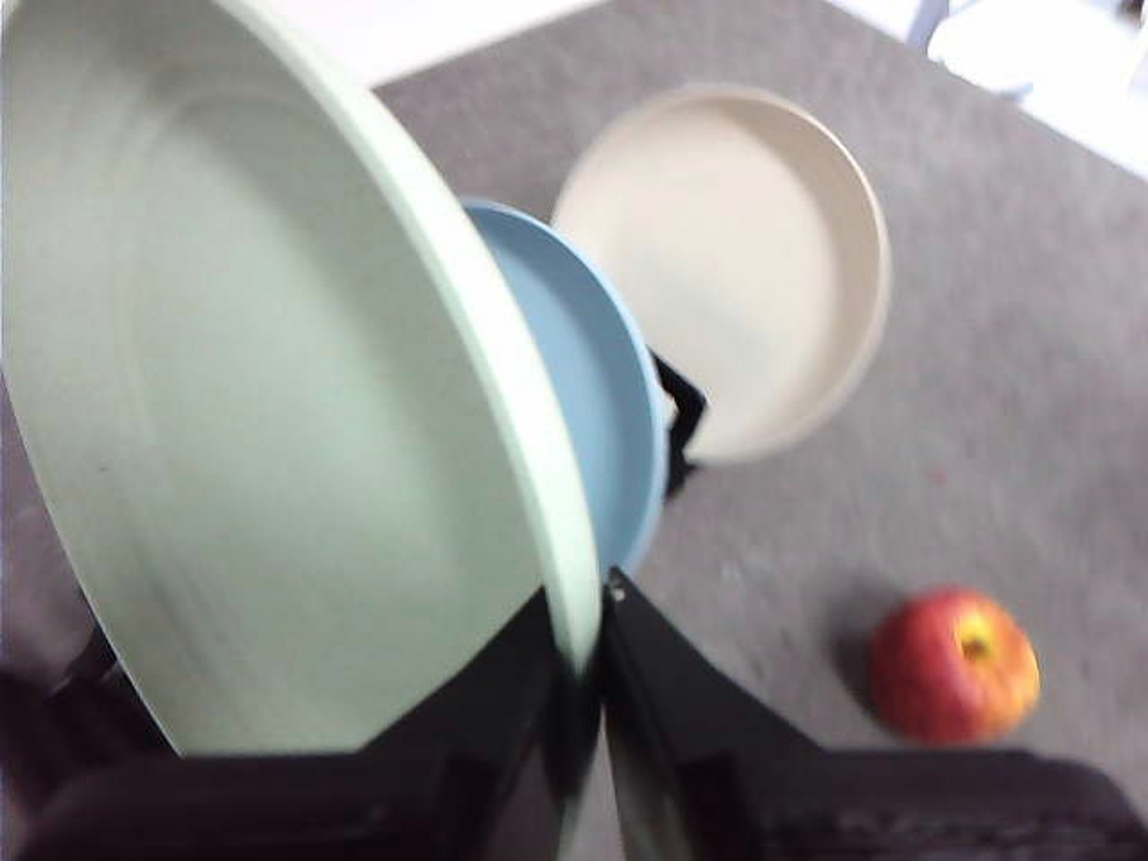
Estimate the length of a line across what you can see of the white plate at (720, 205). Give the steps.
Actual size: about 19.3 cm
Edges: (651, 103), (833, 410)
Apparent size = sqrt((833 - 651)^2 + (410 - 103)^2) = 357 px
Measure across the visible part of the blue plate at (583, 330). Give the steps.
Actual size: about 13.3 cm
Edges: (534, 219), (652, 535)
Apparent size = sqrt((652 - 534)^2 + (535 - 219)^2) = 337 px
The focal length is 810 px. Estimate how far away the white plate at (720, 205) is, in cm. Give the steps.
Distance from the camera = focal length * actual size / apparent size = 810 * 19.3 / 357 = 43.8 cm
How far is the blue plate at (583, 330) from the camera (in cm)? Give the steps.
Distance from the camera = focal length * actual size / apparent size = 810 * 13.3 / 337 = 32.0 cm
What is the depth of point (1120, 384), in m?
0.565
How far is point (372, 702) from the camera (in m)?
0.179
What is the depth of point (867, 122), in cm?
71.5
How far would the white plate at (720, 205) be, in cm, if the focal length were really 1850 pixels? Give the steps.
Distance from the camera = focal length * actual size / apparent size = 1850 * 19.3 / 357 = 100.0 cm
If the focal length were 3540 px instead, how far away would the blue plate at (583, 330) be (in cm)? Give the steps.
Distance from the camera = focal length * actual size / apparent size = 3540 * 13.3 / 337 = 139.7 cm
